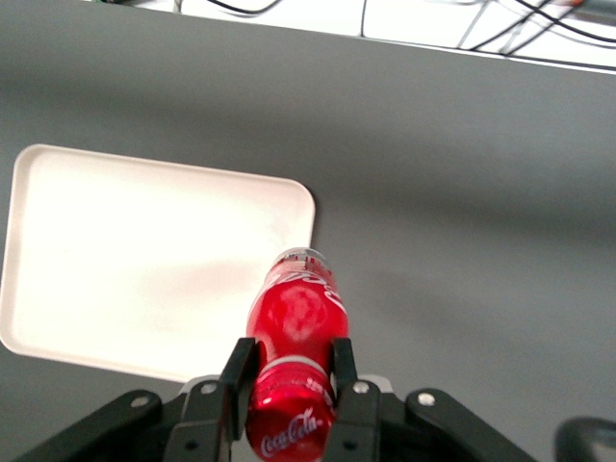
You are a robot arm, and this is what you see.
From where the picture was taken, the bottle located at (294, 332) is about five inches away.
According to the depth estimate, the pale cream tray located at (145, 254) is eighteen inches from the camera.
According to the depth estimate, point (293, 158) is eighteen inches from the camera.
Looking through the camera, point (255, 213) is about eighteen inches away.
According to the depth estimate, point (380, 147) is seventeen inches from the camera.
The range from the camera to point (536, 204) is seventeen inches.
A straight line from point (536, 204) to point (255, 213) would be thirteen inches long.
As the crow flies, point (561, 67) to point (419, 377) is sixteen inches.
